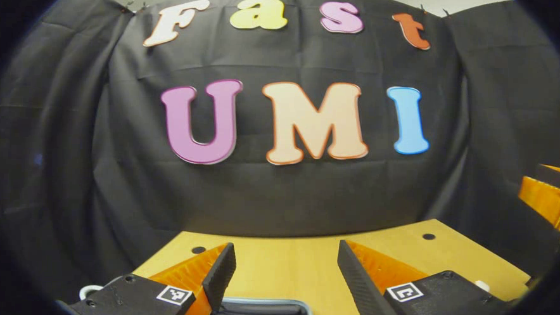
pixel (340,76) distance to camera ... 65 centimetres
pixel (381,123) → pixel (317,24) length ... 51 centimetres
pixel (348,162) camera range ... 65 centimetres
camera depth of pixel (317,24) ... 63 centimetres
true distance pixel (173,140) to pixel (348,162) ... 62 centimetres
